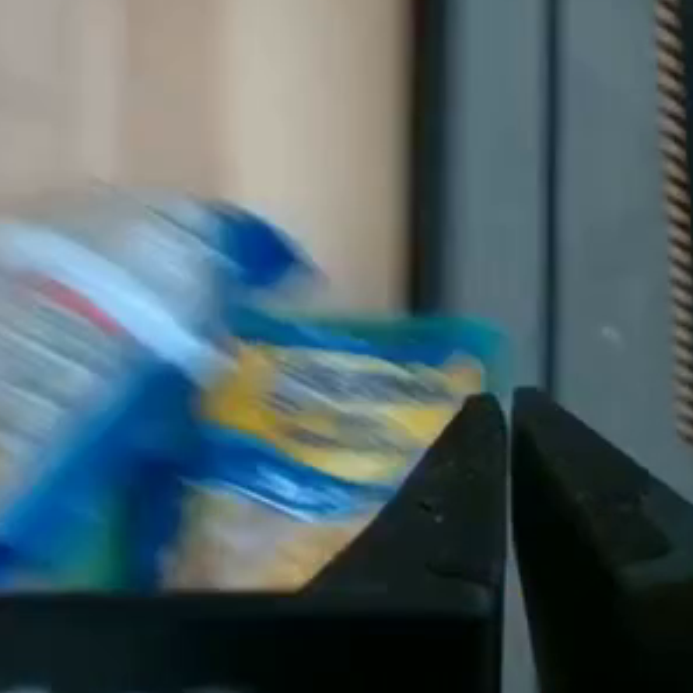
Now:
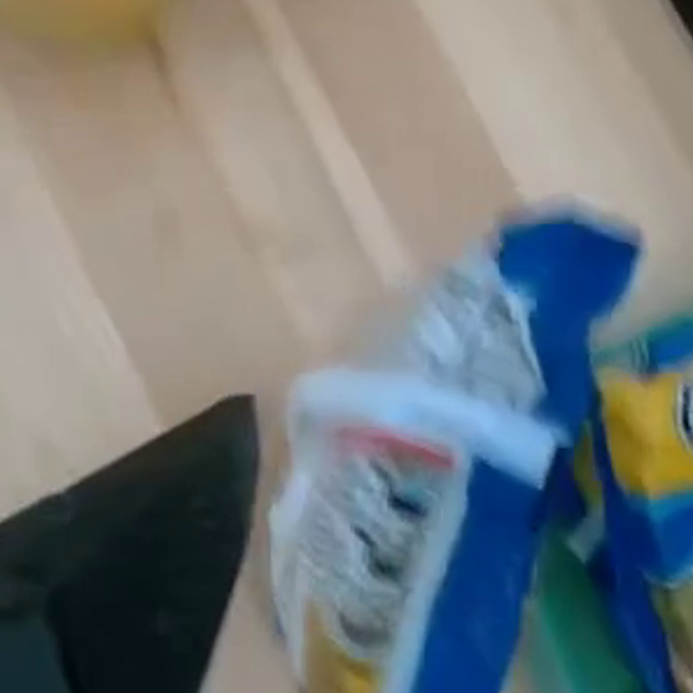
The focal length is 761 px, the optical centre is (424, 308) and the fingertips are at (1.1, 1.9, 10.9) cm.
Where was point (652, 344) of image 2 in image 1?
[259, 324]
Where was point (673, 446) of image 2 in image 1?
[252, 397]
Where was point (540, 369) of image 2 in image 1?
[216, 309]
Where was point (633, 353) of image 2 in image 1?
[240, 323]
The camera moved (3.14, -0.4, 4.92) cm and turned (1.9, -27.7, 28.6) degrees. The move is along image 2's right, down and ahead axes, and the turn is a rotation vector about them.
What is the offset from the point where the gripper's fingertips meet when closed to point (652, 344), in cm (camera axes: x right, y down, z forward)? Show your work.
Match in image 1: (259, 324)
Lens distortion: small
Corrected for the turn = (259, 324) rotated by (-1.9, 27.7, -28.6) degrees = (654, 335)
Parallax in y = 335 - 344 = -9 px, too small to triangulate
Depth by eye ≈ 20.7 cm
Right of the camera = (x - centre x) · depth / focal length = (652 - 424) · 20.7 / 761 = 6.2 cm
Down from the camera = (y - centre y) · depth / focal length = (344 - 308) · 20.7 / 761 = 1.0 cm
From the fingertips = (right, down, depth) - fingertips = (6.2, 1.0, 20.7) - (1.1, 1.9, 10.9) = (5.1, -0.9, 9.8) cm
Between the fingers? no
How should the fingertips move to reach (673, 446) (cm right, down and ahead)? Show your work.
Match in image 1: (252, 397)
Lens distortion: small
Corrected for the turn = (252, 397) rotated by (-1.9, 27.7, -28.6) degrees = (685, 405)
Parallax in y = 405 - 446 = -41 px
Pixels from centre = 405 - 308 = 97 px
Depth = (focal length · move down - pixels from centre · move ahead) / parallax = (761 · (-0.4) - 97 · 4.92) / (-41) = (-304.4 - 477.24) / (-41) = -781.64 / (-41) = 19.1 cm
Right of the camera = (x - centre x) · depth / focal length = (673 - 424) · 19.1 / 761 = 6.2 cm
Down from the camera = (y - centre y) · depth / focal length = (446 - 308) · 19.1 / 761 = 3.5 cm
From the fingertips = (right, down, depth) - fingertips = (6.2, 3.5, 19.1) - (1.1, 1.9, 10.9) = (5.1, 1.6, 8.2) cm
Between the fingers? no
